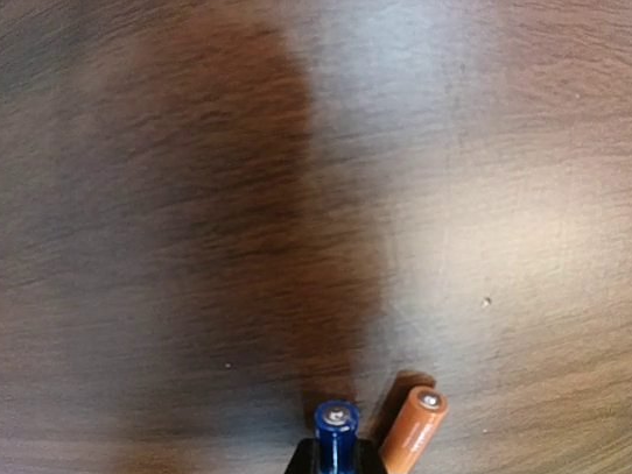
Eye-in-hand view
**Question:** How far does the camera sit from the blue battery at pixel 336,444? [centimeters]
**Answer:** Depth: 8.4 cm.

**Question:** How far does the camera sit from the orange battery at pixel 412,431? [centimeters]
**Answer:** Depth: 8.6 cm.

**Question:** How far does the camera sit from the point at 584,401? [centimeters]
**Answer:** Depth: 10.1 cm.

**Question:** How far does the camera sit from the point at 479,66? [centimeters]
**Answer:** Depth: 6.5 cm.

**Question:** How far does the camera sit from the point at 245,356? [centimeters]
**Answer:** Depth: 8.7 cm.

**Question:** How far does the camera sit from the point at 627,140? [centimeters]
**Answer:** Depth: 7.0 cm.

